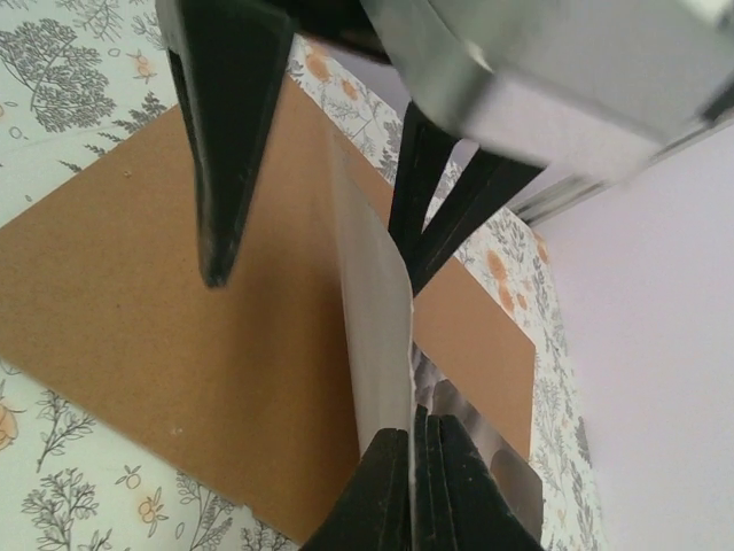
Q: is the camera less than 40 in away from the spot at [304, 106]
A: yes
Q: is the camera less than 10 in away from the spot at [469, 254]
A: no
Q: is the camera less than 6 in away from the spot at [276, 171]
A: no
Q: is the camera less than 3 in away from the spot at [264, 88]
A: no
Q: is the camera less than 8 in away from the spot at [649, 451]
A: no
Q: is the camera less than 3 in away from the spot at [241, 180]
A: no
